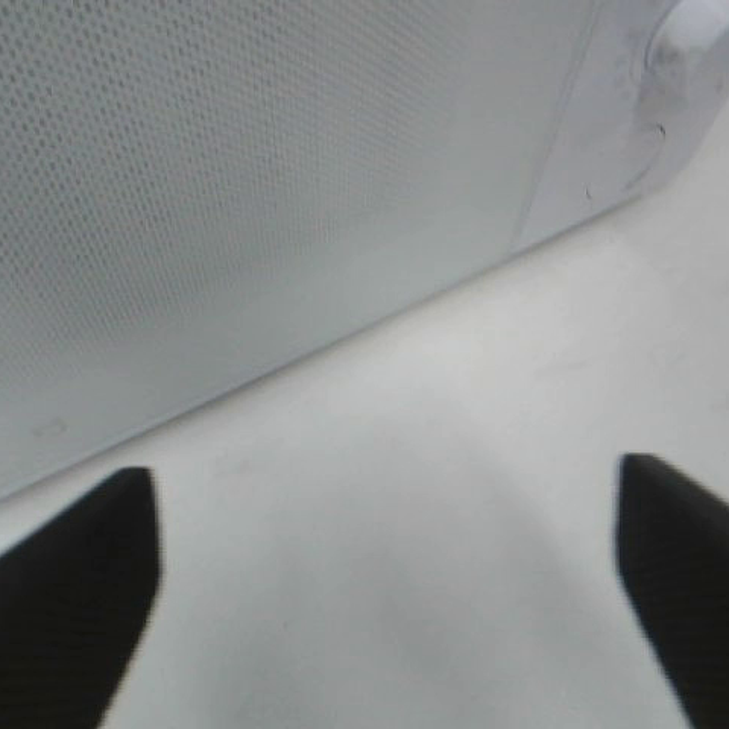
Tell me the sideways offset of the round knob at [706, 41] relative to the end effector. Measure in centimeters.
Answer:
10.2 centimeters to the right
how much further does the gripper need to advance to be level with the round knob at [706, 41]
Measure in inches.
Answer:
roughly 6.2 inches
